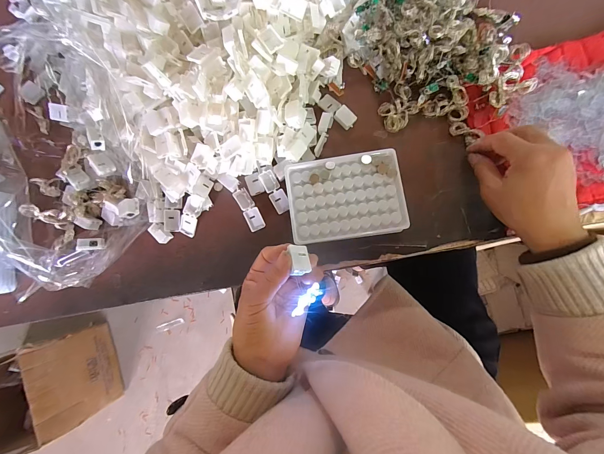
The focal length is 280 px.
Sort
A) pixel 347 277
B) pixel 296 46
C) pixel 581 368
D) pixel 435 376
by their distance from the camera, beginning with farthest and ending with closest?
1. pixel 347 277
2. pixel 435 376
3. pixel 296 46
4. pixel 581 368

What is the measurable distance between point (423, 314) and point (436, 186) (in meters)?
0.179

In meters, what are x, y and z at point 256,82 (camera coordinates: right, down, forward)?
(-0.051, -0.160, 0.314)

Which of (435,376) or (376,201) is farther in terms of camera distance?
(435,376)

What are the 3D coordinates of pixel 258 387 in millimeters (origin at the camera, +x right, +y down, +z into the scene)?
(-41, 150, 266)

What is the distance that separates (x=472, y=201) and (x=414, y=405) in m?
0.251

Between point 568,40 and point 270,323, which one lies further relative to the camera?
point 568,40

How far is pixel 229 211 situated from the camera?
14.13 inches

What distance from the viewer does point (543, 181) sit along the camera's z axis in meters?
0.260

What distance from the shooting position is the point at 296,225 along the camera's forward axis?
12.82 inches

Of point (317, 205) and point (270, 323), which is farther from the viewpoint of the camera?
point (317, 205)

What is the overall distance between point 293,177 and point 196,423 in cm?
27.2

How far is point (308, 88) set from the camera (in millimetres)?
357

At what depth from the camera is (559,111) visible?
13.49 inches

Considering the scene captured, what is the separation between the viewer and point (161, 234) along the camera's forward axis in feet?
1.160

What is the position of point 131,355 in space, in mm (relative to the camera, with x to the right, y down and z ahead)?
(-642, 483, 1067)

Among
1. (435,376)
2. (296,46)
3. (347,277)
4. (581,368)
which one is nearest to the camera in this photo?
(581,368)

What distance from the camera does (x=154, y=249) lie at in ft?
1.179

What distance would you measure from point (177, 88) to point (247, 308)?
244mm

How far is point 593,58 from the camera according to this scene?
0.351 meters

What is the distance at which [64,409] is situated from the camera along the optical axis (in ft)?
2.712

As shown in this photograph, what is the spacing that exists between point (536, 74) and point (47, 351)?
1270mm

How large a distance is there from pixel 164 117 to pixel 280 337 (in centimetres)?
27.9
